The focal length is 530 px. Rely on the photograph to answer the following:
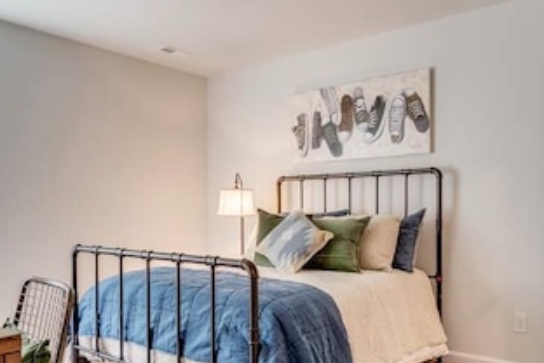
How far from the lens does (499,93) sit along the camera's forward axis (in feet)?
11.6

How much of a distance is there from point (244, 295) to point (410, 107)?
211cm

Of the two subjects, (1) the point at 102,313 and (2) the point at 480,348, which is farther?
(2) the point at 480,348

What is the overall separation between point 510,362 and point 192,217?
2819 mm

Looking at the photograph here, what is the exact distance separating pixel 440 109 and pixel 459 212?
724 mm

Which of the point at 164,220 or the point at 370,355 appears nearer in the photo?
the point at 370,355

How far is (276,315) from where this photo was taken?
2.22 m

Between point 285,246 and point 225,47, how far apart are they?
1749mm

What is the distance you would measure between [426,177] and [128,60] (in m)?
2.53

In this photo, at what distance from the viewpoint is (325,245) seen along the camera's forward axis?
3.39m

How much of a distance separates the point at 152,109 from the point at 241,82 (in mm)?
859

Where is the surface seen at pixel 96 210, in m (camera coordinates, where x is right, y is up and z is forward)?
(-1.37, -0.23, 4.01)

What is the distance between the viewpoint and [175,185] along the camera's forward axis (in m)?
4.69

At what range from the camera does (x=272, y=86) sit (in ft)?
15.2

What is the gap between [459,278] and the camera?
3.62m

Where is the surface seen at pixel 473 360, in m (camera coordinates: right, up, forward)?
(1.34, -1.20, 3.51)

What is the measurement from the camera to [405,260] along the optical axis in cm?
349

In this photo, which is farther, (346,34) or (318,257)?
(346,34)

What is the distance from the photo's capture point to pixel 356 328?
2.68m

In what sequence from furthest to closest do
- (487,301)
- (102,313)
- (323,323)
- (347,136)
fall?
(347,136), (487,301), (102,313), (323,323)

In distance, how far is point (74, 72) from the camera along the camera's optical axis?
3.92 meters

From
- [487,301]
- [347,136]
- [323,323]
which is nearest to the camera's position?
[323,323]

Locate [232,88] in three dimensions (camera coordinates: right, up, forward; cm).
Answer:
(-37, 85, 489)
